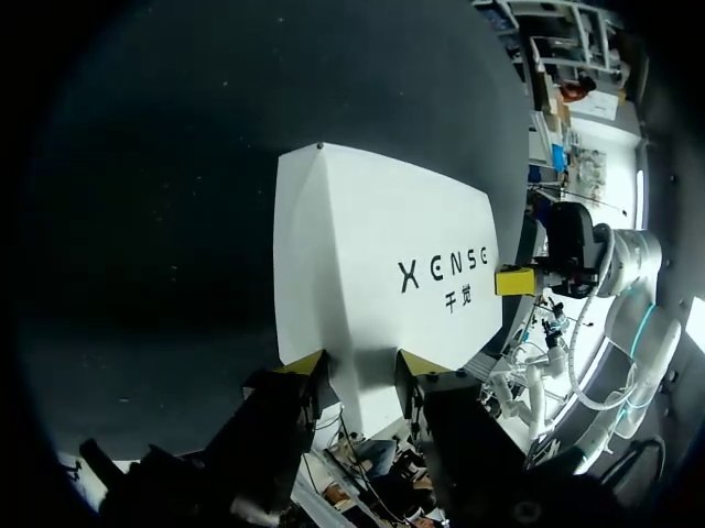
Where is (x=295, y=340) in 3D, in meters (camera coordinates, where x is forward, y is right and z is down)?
(0.127, -0.039, 0.040)

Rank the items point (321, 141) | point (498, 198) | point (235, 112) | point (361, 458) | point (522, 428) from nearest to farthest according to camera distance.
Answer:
point (235, 112)
point (321, 141)
point (498, 198)
point (361, 458)
point (522, 428)

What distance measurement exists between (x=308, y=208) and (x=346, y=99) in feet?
0.305

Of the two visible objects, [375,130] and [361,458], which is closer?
[375,130]

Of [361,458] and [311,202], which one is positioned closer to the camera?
[311,202]

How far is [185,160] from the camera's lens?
80 millimetres

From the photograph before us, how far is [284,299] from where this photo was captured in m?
0.128

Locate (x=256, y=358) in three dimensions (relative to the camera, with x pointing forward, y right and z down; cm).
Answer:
(14.0, -7.3, 5.9)

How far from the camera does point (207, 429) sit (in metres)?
0.121

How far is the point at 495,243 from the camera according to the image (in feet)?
0.671

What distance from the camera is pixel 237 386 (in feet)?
0.441

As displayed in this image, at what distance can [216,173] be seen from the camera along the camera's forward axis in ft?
0.308

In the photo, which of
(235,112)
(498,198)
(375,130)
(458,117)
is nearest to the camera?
(235,112)

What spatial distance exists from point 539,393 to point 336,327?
1474 millimetres

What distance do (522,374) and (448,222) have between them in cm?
205.0

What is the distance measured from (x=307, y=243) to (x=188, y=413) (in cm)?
15.4

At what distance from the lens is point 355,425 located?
108mm

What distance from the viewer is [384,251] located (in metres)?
0.111

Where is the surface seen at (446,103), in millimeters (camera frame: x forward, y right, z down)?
(193, 92, -185)

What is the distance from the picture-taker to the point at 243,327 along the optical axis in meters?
0.129

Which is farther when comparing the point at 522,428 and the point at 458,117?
the point at 522,428

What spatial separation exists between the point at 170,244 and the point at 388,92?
0.185m

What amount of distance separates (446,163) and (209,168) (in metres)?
0.221
